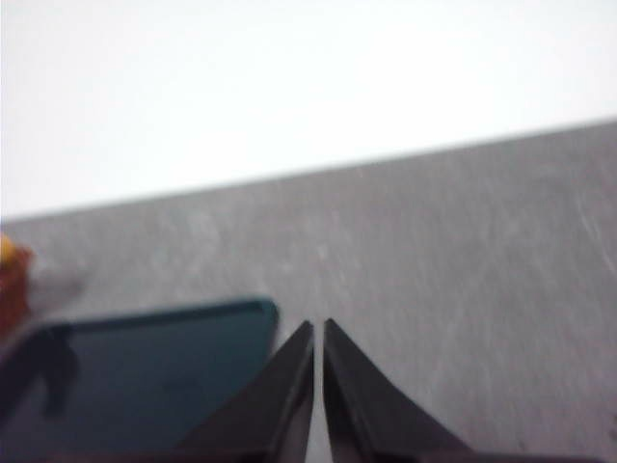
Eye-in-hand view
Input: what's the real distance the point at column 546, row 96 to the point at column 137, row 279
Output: 25.5 in or so.
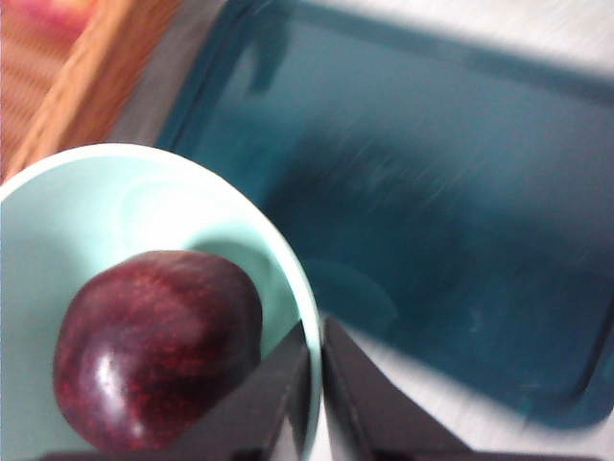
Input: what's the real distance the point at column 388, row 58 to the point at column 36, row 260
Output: 7.7 in or so.
